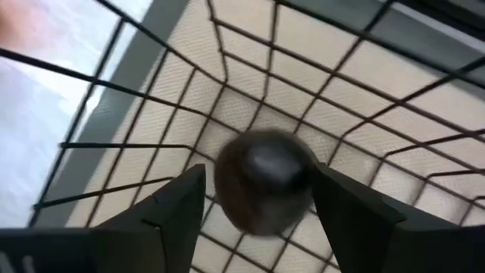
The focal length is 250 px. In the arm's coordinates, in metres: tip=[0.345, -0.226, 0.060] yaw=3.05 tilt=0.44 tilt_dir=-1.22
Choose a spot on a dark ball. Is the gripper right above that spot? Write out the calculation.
Dark ball: pixel (265, 189)
Going straight down, the gripper lands at: (265, 177)
Error right in the picture ≈ 0.000 m
Error up in the picture ≈ -0.005 m
Picture right, in the arm's axes = (cos(yaw), sin(yaw)) = (cos(3.05), sin(3.05)) = (-0.996, 0.091)
Picture up, in the arm's axes = (-sin(yaw), cos(yaw)) = (-0.091, -0.996)
Move = error right × picture right + error up × picture up = 0.000 × (-0.996, 0.091) + (-0.005) × (-0.091, -0.996) = (0.000, 0.005) m
Goal = tip + move = (0.345, -0.226) + (0.000, 0.005) = (0.345, -0.221) m
Length of the move = √(0.000² + 0.005²) = 0.005 m
Lined up (within 0.02 m)? 0.005 < 0.02, so yes
